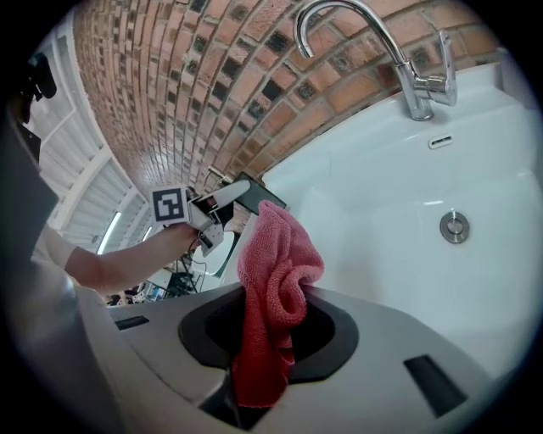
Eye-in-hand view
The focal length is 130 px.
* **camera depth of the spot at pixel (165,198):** 17.8 cm
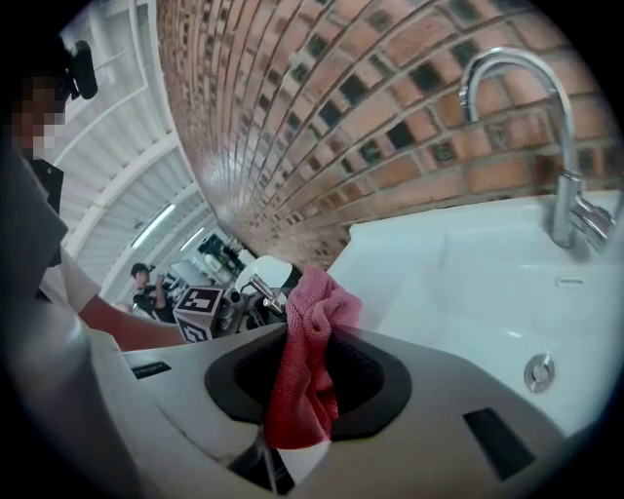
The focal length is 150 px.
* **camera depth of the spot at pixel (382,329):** 22.7 cm
